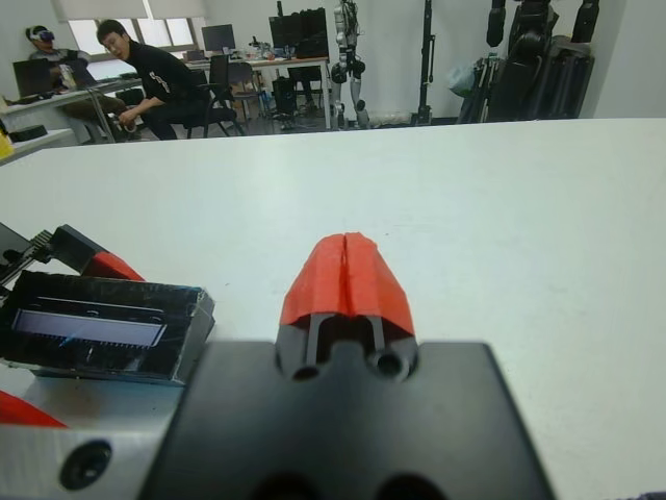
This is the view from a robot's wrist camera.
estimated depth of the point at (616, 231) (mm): 255
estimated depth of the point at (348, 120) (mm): 3024
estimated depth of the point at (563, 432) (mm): 136
